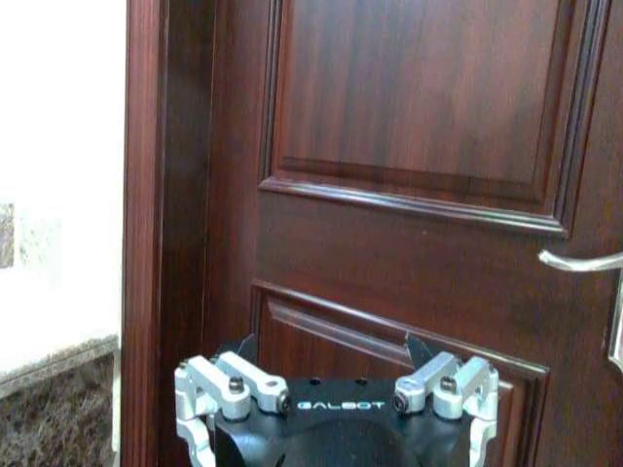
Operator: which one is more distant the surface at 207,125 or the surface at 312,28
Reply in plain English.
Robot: The surface at 207,125 is more distant.
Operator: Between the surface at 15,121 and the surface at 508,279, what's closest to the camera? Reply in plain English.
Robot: That's the surface at 508,279.
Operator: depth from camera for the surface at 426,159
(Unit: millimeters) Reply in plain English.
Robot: 437 millimeters from the camera.
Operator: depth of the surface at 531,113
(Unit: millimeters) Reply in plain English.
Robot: About 383 millimeters.
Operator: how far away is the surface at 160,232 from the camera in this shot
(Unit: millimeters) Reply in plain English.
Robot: Its depth is about 532 millimeters.
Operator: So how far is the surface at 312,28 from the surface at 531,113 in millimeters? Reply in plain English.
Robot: About 318 millimeters, straight-line.
